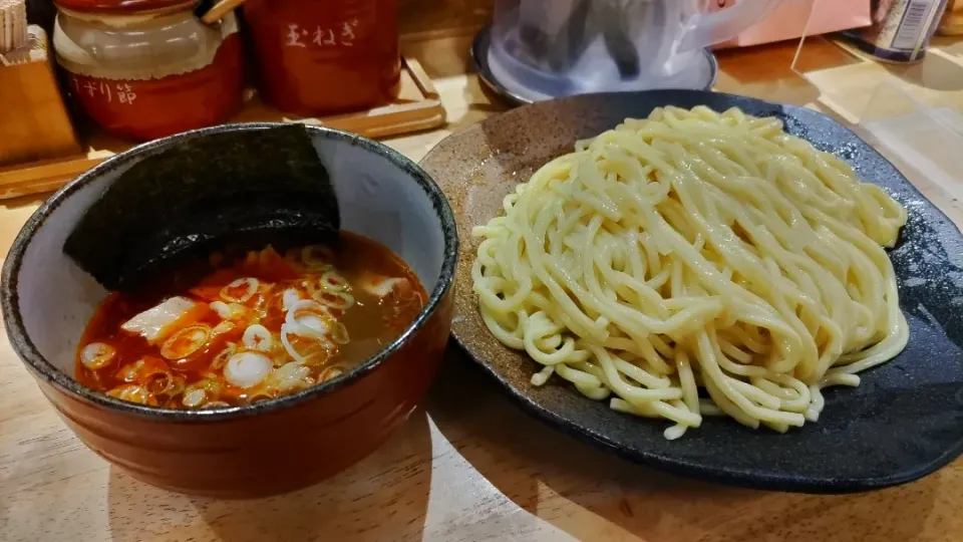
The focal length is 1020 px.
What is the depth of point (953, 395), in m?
0.337
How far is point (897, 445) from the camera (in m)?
0.317
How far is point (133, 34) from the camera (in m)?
0.420
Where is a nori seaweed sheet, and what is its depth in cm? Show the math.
Pixel: (206, 207)
Edges: (63, 249), (326, 171)
Size in pixels = sqrt((326 - 63)^2 + (249 - 171)^2) = 274 px
Physical size ≈ 9.5 cm
Depth = focal length * physical size / size in pixels = 1020 * 9.5 / 274 = 35.4 cm
